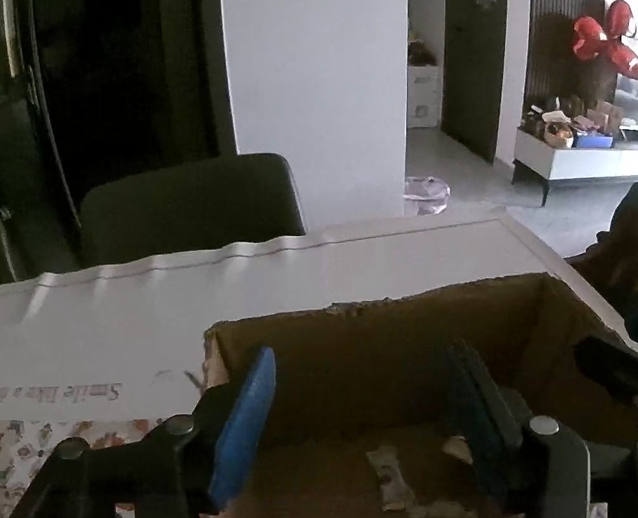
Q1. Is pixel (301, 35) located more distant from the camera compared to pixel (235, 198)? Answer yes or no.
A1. yes

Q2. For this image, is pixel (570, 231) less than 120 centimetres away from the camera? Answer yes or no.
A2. no

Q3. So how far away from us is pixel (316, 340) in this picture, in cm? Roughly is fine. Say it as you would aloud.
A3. twenty-three centimetres

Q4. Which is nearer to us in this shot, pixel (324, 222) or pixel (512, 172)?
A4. pixel (324, 222)

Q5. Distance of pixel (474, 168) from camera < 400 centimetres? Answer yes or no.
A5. yes

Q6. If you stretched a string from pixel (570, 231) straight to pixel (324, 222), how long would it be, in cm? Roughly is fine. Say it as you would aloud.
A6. one hundred thirty-nine centimetres

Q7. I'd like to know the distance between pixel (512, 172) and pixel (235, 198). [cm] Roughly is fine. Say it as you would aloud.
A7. two hundred twenty-nine centimetres

